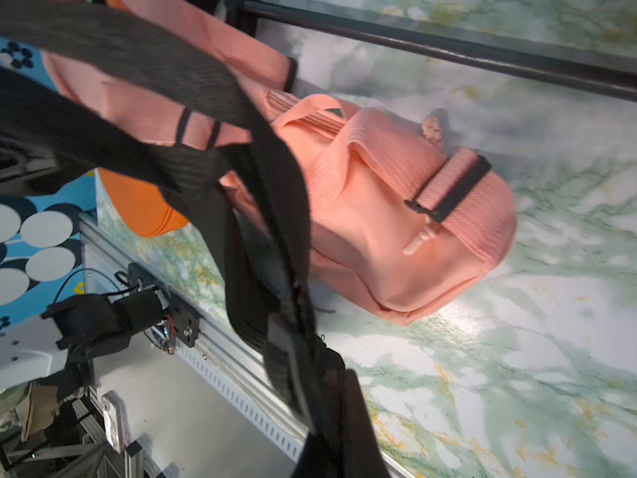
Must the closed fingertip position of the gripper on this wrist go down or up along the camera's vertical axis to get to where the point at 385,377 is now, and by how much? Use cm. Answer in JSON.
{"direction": "down", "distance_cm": 9.2}

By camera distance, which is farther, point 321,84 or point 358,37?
point 321,84

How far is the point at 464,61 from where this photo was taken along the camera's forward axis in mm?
196

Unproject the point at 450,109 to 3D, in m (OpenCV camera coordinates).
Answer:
(0.108, -0.098, 0.211)

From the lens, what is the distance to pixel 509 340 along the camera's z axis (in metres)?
0.224

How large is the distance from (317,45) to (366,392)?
0.346 metres

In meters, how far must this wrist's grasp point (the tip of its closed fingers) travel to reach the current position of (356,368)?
0.232

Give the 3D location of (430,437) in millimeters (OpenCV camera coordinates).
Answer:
(118, 193, 277)

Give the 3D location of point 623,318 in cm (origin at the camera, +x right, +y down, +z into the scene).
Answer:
(22.2, 5.4, 18.4)

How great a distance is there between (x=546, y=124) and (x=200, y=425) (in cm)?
66.0

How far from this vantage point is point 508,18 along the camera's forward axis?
0.599ft

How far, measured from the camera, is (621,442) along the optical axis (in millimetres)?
199

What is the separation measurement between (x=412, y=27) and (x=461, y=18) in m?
0.036

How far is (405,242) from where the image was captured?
0.687 feet

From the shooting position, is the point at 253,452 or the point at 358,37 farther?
the point at 253,452

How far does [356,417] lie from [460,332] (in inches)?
8.36

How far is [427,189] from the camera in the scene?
155 mm

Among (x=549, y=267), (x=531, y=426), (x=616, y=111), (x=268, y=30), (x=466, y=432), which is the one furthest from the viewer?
(x=268, y=30)

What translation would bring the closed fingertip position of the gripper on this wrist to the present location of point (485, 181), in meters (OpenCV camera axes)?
(0.088, -0.079, 0.049)

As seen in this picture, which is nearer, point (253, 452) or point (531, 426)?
point (531, 426)

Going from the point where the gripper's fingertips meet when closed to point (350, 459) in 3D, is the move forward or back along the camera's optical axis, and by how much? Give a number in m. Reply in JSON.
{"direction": "back", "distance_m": 0.037}

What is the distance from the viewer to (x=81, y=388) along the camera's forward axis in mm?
784

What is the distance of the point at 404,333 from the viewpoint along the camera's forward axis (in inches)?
10.58

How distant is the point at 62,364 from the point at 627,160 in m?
0.626

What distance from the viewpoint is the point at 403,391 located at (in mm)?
282

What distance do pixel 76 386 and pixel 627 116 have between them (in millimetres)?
1090

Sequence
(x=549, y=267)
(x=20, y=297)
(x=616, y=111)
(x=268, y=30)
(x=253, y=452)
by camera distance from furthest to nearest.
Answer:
(x=20, y=297) > (x=253, y=452) > (x=268, y=30) > (x=549, y=267) > (x=616, y=111)
